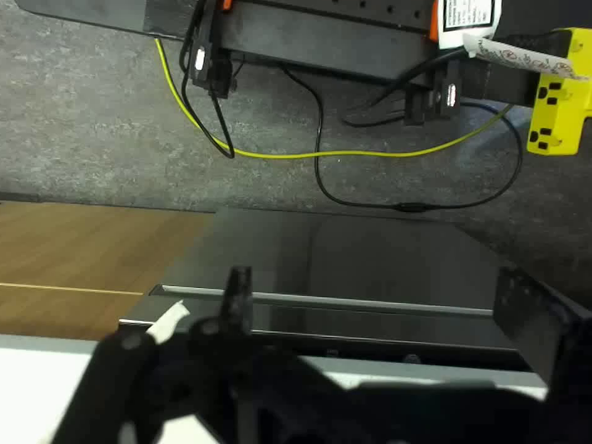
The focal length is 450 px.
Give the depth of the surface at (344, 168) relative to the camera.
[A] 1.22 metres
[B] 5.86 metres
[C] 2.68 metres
[A] 1.22 metres
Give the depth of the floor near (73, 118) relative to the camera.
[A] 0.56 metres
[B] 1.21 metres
[B] 1.21 metres
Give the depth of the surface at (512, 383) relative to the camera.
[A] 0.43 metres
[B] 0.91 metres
[A] 0.43 metres
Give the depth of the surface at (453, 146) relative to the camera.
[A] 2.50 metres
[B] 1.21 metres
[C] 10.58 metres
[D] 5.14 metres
[B] 1.21 metres
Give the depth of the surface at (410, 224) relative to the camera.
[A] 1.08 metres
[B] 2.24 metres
[A] 1.08 metres
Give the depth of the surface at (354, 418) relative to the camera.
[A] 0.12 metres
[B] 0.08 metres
[B] 0.08 metres
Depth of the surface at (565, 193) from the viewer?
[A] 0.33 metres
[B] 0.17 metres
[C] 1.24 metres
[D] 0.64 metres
[C] 1.24 metres
